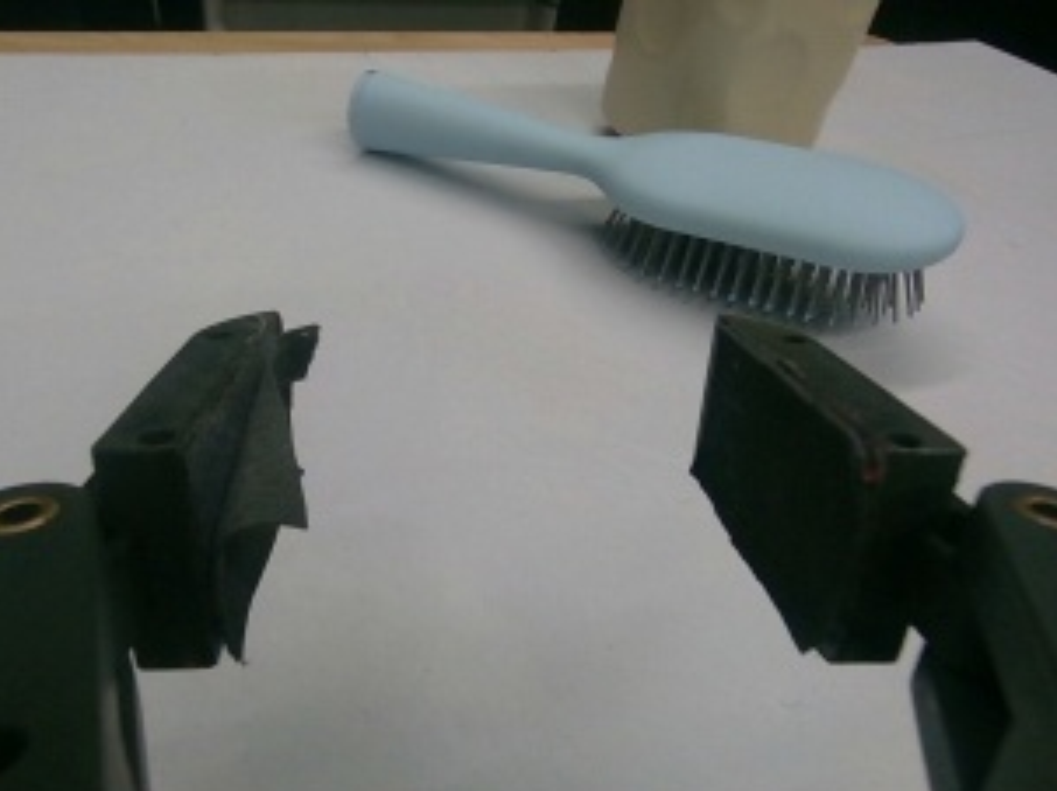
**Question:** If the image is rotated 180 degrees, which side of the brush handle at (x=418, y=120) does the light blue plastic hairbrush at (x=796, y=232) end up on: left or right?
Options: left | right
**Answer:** left

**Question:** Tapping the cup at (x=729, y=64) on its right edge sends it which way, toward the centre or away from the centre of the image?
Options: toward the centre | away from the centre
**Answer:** toward the centre

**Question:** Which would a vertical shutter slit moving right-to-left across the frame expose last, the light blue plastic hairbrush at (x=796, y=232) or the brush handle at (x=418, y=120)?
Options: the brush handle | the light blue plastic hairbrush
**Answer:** the brush handle

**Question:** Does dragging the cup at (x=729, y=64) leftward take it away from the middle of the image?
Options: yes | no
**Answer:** no

